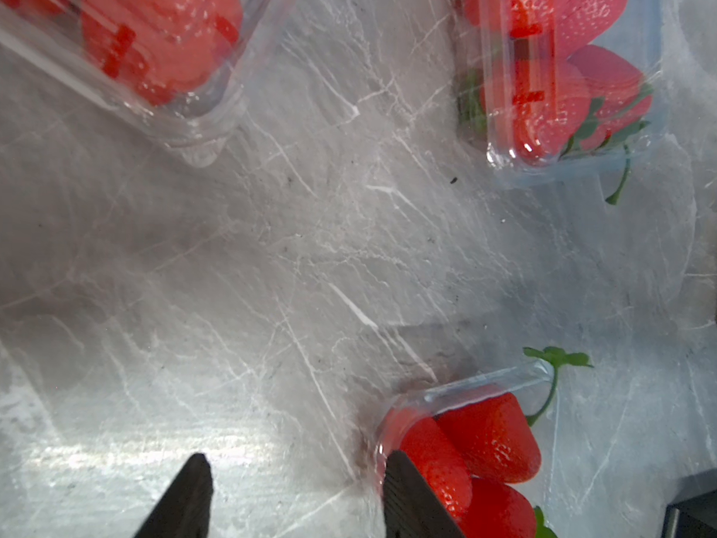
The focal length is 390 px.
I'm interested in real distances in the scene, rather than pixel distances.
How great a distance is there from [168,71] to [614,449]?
0.348 meters

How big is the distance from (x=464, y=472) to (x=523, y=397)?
8.1cm

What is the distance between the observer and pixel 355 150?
0.526 ft

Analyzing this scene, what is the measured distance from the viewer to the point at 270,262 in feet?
0.481

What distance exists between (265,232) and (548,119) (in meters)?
0.116

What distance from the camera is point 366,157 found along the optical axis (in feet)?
0.538

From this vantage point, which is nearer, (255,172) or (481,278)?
(255,172)

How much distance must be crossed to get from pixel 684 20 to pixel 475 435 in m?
0.287

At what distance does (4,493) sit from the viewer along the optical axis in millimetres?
109

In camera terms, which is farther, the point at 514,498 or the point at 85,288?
the point at 514,498

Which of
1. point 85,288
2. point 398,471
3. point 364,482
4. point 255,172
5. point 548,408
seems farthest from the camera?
point 548,408

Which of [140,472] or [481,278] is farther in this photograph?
[481,278]

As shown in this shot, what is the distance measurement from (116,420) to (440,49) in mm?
189

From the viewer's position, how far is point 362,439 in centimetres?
18.3

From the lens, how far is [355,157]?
16.1 cm

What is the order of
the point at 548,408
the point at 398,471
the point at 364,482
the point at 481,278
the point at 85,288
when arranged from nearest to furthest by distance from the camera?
the point at 398,471 → the point at 85,288 → the point at 364,482 → the point at 481,278 → the point at 548,408

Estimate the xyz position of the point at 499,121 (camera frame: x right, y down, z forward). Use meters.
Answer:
(0.054, -0.054, 0.161)

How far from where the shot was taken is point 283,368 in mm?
156

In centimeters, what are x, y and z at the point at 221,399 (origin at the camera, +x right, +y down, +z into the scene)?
(-5.2, 4.6, 14.4)

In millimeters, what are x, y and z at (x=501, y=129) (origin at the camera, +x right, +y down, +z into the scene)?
(54, -51, 161)

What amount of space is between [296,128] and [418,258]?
79 mm

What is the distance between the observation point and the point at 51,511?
4.59 inches

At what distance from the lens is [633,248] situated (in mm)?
285
